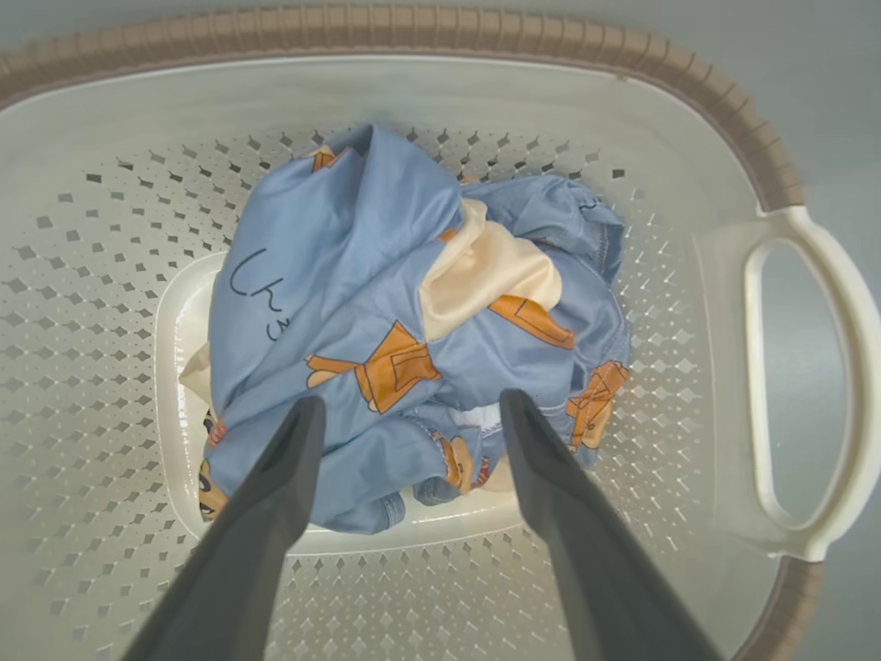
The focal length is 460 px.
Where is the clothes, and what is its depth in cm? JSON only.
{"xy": [366, 276], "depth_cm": 14.5}
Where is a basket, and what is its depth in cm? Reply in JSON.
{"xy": [331, 31], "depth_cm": 13.3}
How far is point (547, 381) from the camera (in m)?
0.165
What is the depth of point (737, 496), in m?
0.157
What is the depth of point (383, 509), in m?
0.180
